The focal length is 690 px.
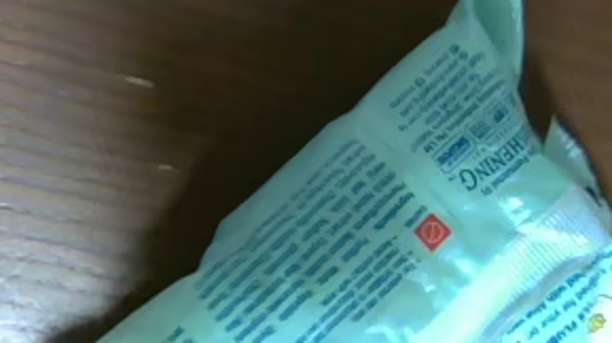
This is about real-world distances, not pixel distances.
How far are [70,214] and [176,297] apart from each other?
29 mm

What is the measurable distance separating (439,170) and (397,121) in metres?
0.01

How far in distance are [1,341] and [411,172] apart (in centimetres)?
9.1

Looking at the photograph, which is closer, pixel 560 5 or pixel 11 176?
pixel 11 176

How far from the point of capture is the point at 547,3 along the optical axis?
15.9 cm

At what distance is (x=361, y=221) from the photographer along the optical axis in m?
0.13

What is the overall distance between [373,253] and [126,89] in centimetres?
6.0

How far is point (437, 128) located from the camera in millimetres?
130

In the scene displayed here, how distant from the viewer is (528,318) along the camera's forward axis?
0.423ft

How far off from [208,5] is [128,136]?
0.03 metres

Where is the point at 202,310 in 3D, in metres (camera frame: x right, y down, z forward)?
(-0.020, 0.026, 0.129)

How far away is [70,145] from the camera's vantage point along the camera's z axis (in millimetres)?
138

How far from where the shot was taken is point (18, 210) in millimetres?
137

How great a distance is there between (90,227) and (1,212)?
0.02 metres

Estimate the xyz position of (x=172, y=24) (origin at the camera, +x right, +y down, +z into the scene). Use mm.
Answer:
(-27, -30, 140)

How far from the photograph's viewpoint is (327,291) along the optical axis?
0.415 feet

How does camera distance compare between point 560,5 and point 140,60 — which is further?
point 560,5

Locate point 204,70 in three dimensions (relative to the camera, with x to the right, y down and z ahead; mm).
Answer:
(-21, -21, 143)

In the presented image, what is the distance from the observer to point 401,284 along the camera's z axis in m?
0.13

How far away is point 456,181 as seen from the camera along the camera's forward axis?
0.419ft

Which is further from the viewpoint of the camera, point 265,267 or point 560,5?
point 560,5
